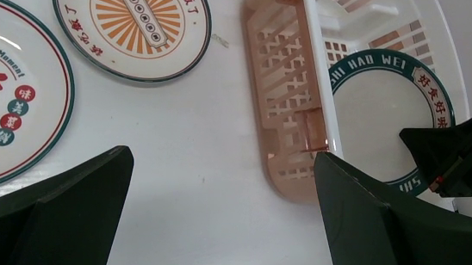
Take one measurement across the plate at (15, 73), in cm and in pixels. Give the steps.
True size ≈ 17.5 cm
Edges: (16, 5), (16, 175)
Size in the image = 175 - 5 = 170 px
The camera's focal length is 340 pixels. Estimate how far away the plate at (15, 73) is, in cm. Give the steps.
Distance from the camera = focal length · true size / size in the image = 340 · 17.5 / 170 = 35.0 cm
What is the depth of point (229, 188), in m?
0.455
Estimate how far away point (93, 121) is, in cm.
38.1
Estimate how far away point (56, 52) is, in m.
0.366
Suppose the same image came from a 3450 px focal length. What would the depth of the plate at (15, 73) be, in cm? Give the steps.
Distance from the camera = focal length · true size / size in the image = 3450 · 17.5 / 170 = 355.1 cm
